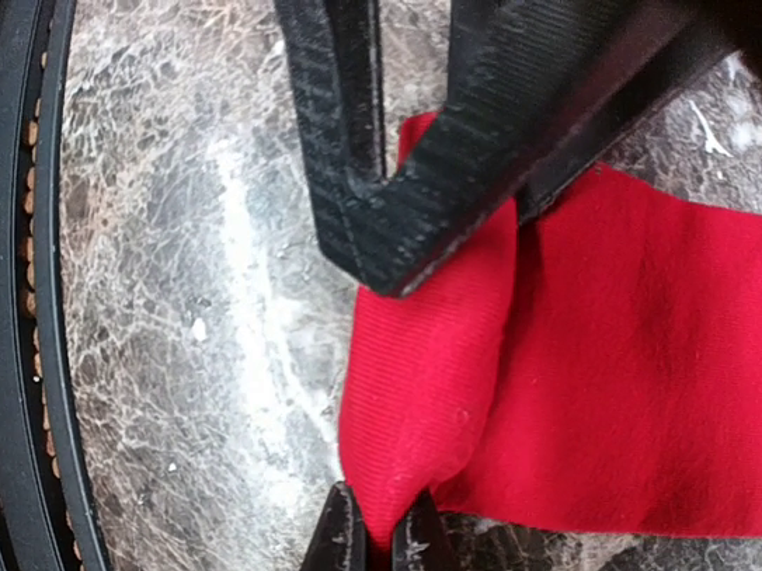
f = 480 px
[request] Which way must you shift to be aligned with the red fabric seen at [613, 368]: left or right?
[reply] Should be right.
[request] How far forward must the end effector still travel before its fingertips come level with the red fabric?
[reply] 2.5 cm more.
